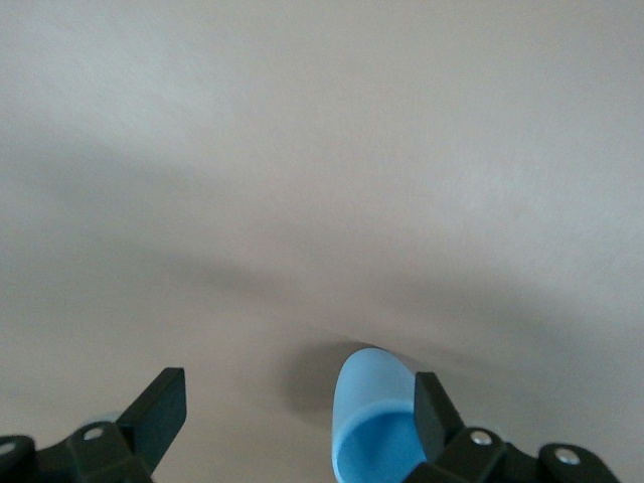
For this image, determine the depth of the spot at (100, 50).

Maybe 30.3 cm.

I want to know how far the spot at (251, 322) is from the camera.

It's 33.6 cm away.

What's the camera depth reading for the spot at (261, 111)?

31.0 cm.

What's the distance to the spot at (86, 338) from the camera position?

Roughly 33.8 cm from the viewpoint.

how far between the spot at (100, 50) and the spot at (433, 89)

About 26.4 cm, straight-line.

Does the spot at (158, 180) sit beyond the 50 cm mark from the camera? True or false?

False

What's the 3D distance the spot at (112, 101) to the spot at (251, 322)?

It comes to 21.2 cm.

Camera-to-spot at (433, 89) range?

Approximately 30.7 cm.

